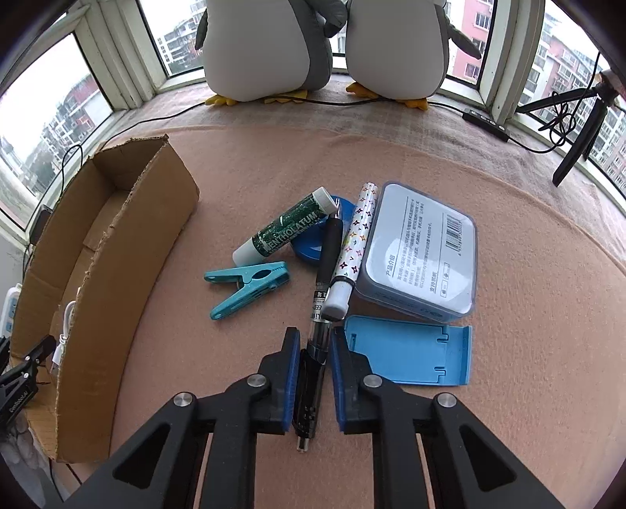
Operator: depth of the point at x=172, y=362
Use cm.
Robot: 13.3 cm
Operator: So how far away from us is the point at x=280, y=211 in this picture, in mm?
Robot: 171 mm
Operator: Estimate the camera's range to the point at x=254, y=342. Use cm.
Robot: 13.7 cm
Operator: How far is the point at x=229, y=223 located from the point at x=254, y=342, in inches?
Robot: 3.6 in
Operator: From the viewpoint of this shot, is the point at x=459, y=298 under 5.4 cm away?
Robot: no
